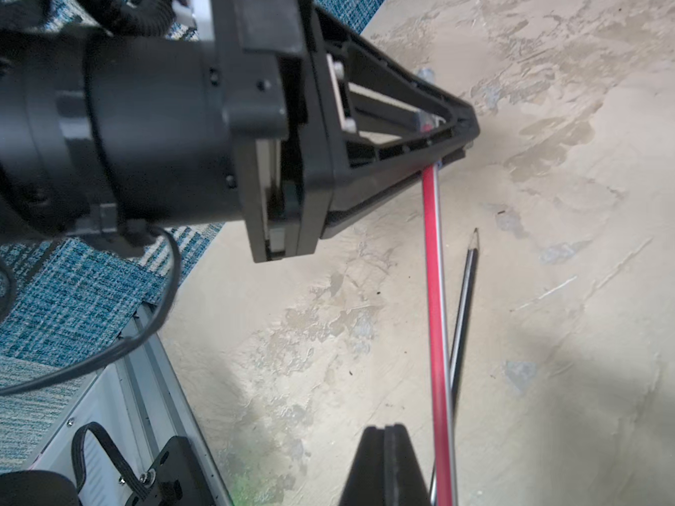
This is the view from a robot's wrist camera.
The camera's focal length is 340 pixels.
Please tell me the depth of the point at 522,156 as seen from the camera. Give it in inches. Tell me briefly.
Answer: From the lens, the point at 522,156 is about 9.0 in away.
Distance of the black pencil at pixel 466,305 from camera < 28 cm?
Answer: yep
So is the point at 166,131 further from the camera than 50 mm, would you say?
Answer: yep
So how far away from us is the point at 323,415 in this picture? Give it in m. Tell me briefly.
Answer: The camera sees the point at 323,415 at a depth of 0.235 m.
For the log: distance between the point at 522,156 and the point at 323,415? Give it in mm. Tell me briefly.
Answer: The distance from the point at 522,156 to the point at 323,415 is 221 mm.
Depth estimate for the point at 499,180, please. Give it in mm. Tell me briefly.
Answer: The point at 499,180 has a depth from the camera of 231 mm.
